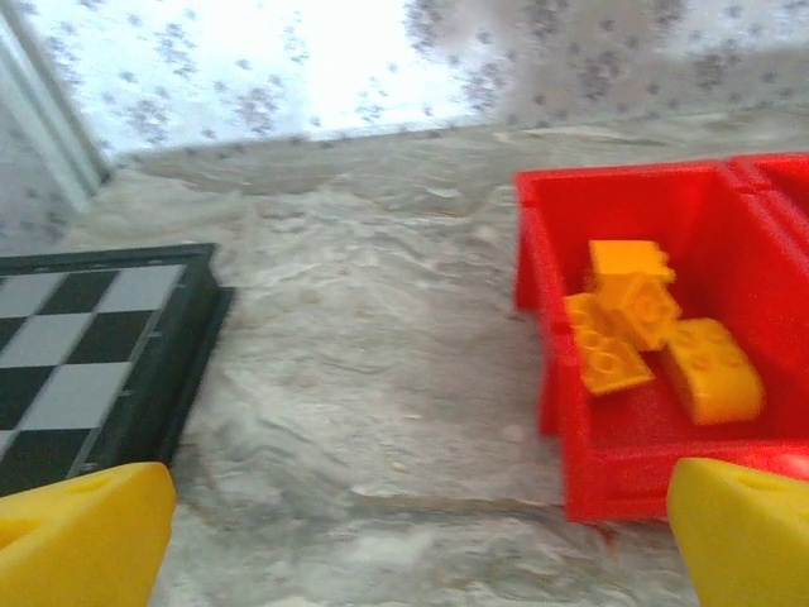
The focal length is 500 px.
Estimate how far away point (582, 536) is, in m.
0.216
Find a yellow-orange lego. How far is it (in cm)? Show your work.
Position in the image: (636, 300)
Edge pixels: (616, 276), (666, 338)
Apparent size = √((666 − 616)² + (338 − 276)²) = 80 px
Physical size ≈ 4.2 cm
Distance = focal length × physical size / apparent size = 500 × 4.2 / 80 = 26.2 cm
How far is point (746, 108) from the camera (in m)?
0.484
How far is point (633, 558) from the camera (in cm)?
20.8
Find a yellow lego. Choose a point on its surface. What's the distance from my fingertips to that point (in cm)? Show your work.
Where the fingertips would meet: at (417, 490), depth ≈ 9.3 cm
Yellow lego: at (717, 385), depth ≈ 24.1 cm
Ahead = object depth − fingertip depth = 24.1 − 9.3 = 14.8 cm
Right of the fingertips ≈ 14.9 cm
Down from the fingertips ≈ 0.5 cm
Total distance = √(ahead² + right² + down²) = √(14.8² + 14.9² + 0.5²) = 21.0 cm
